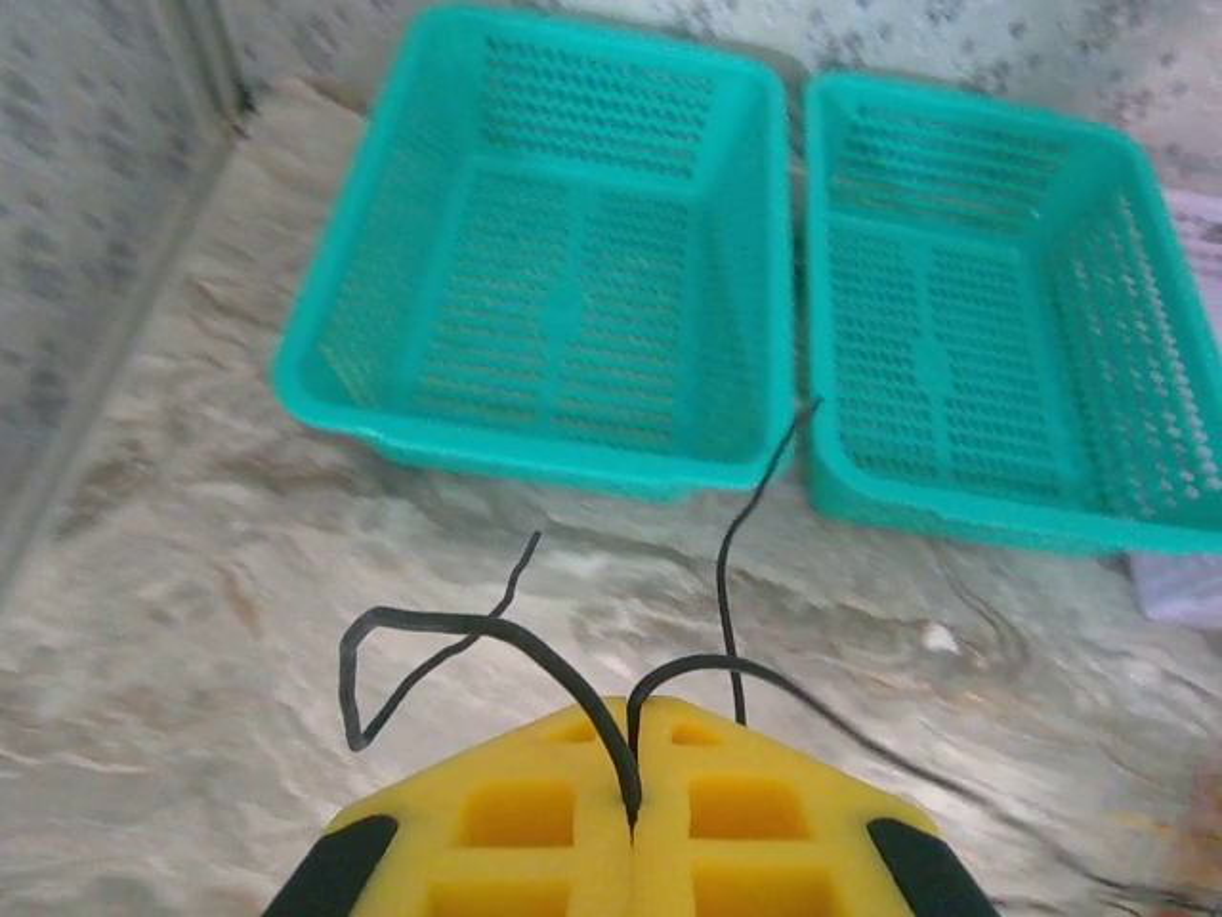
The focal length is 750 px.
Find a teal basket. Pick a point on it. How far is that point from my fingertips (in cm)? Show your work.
Where the fingertips would meet: at (630, 741), depth ≈ 9.3 cm
Teal basket: at (548, 291), depth ≈ 53.9 cm
Forward = object depth - fingertip depth = 53.9 - 9.3 = 44.6 cm
Right of the fingertips ≈ -5.3 cm
Down from the fingertips ≈ -15.6 cm
Distance = √(forward² + right² + down²) = √(44.6² + (-5.3)² + (-15.6)²) = 47.5 cm
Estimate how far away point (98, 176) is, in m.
0.505
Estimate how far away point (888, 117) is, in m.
0.557
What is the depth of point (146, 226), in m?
0.564
